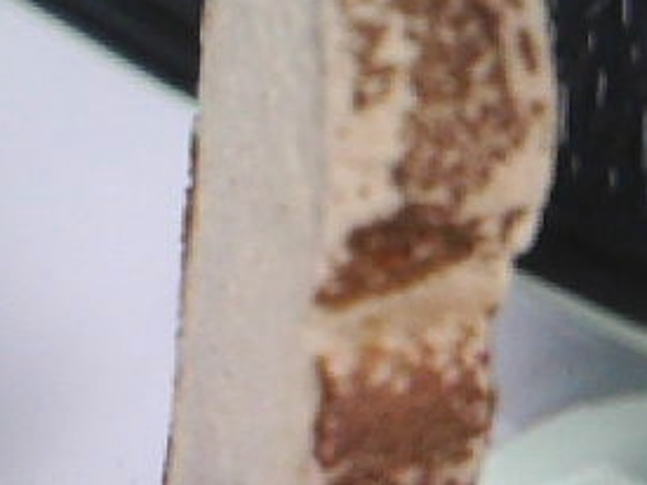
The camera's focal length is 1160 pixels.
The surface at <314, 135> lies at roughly 0.081 m from the camera.
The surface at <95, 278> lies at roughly 0.514 m from the camera.
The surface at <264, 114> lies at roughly 0.099 m from the camera.
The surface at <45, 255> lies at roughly 0.541 m from the camera.
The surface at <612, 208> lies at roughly 0.300 m from the camera.
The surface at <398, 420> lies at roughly 0.084 m from the camera.
